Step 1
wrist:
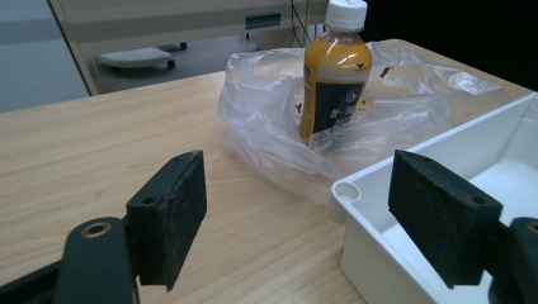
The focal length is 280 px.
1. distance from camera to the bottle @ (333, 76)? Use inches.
8.7 inches
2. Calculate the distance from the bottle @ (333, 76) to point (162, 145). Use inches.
8.5 inches
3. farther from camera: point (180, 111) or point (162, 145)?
point (180, 111)
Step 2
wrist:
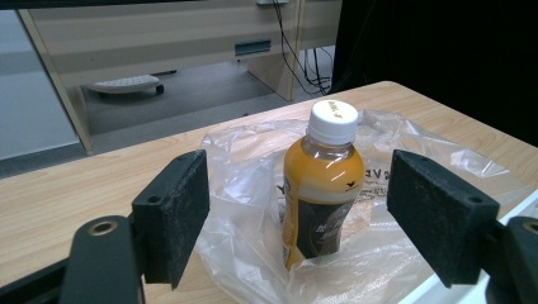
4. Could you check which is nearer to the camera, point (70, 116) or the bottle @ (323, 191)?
the bottle @ (323, 191)
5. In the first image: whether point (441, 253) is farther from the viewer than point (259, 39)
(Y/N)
N
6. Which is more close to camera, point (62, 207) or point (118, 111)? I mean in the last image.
point (62, 207)
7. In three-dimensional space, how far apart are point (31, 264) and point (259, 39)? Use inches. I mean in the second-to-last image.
82.5 inches
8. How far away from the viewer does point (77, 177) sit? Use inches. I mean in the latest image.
13.6 inches
